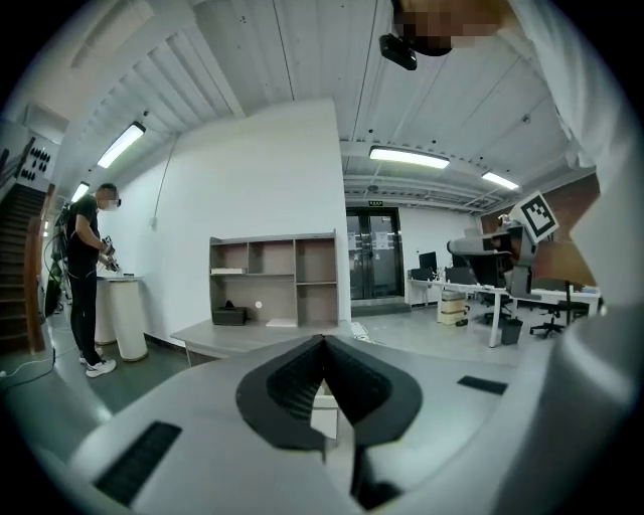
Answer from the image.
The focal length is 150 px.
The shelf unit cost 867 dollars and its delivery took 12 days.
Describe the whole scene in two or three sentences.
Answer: Dark gripper jaws point towards a grey desk with a shelf unit against a white wall. On the left, a person in dark clothes and white shoes stands by a white table near a staircase. On the right are office desks, chairs and monitors, with dark glass doors further back and strip lights on the ceiling.
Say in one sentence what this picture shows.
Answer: A fisheye view from a gripper shows its dark jaws in front of a desk with a shelf hutch, in a white-walled office where a person stands on the left.
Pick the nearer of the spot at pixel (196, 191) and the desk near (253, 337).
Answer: desk near (253, 337)
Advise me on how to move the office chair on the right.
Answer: Hold the backrest and roll it gently.
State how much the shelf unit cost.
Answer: 867 dollars
